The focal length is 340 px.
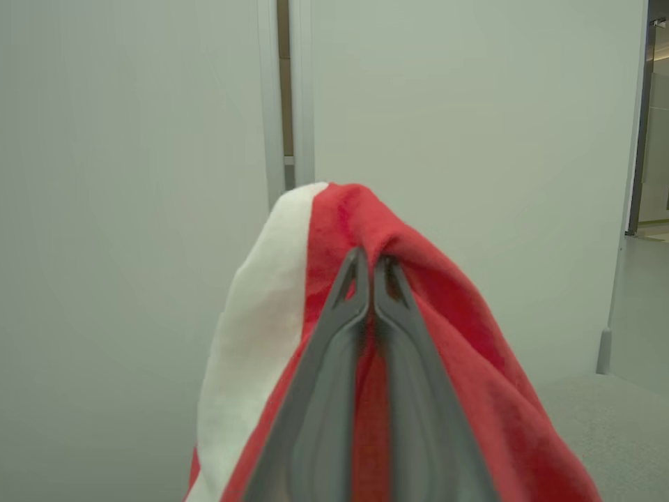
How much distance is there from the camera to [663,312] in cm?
179.3

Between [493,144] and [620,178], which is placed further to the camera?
[620,178]

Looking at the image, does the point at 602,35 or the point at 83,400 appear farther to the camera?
the point at 602,35

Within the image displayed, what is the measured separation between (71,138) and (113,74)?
0.369 ft

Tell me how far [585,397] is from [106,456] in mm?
812

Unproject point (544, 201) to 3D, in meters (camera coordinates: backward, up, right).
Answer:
(-0.817, 0.126, 0.531)

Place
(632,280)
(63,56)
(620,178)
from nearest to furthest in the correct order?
(63,56)
(620,178)
(632,280)

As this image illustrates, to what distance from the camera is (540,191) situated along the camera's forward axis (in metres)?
0.808

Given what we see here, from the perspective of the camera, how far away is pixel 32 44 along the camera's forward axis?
469 mm

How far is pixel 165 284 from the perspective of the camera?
0.583 meters

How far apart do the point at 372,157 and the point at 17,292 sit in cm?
60.8

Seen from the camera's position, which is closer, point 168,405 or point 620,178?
point 168,405

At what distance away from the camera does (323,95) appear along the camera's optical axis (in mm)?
601

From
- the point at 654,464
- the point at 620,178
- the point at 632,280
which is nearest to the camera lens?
the point at 654,464

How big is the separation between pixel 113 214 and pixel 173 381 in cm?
29.9

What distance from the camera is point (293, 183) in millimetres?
622

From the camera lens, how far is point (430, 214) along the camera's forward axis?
2.344 ft

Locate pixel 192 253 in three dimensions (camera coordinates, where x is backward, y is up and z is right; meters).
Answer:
(-0.587, -0.003, -0.237)

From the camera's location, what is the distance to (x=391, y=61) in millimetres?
626

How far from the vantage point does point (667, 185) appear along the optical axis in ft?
12.242

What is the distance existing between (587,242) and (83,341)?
117.0 centimetres

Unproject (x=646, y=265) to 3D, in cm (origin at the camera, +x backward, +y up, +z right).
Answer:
(-270.2, -13.5, 270.0)

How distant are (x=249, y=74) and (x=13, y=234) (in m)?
0.425
